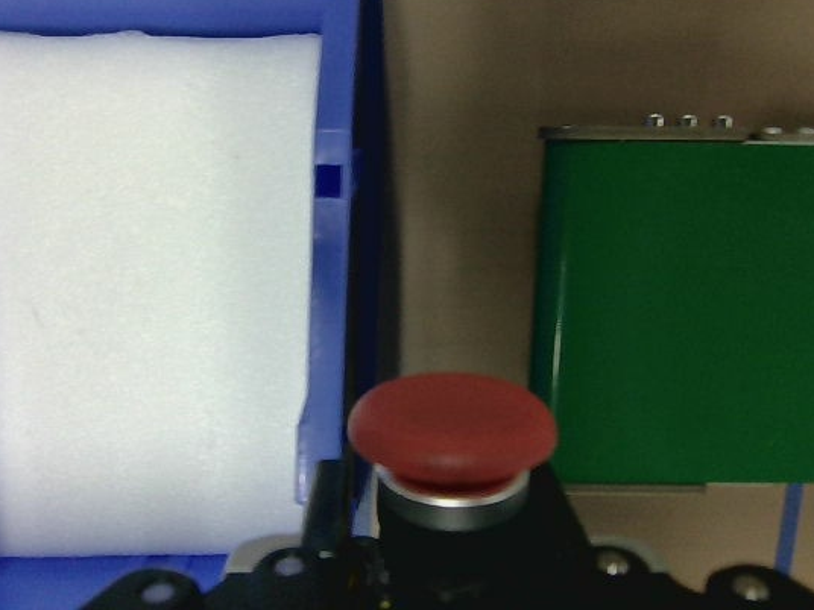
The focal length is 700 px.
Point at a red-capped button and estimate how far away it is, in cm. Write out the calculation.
Pixel: (450, 431)
Opposite edges: (348, 433), (556, 433)
Size in the image = 556 − 348 = 208 px
Physical size ≈ 4.2 cm
Depth = focal length × physical size / size in the image = 700 × 4.2 / 208 = 14.1 cm
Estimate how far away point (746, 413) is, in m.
0.312
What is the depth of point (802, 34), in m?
0.349
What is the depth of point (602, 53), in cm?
35.0
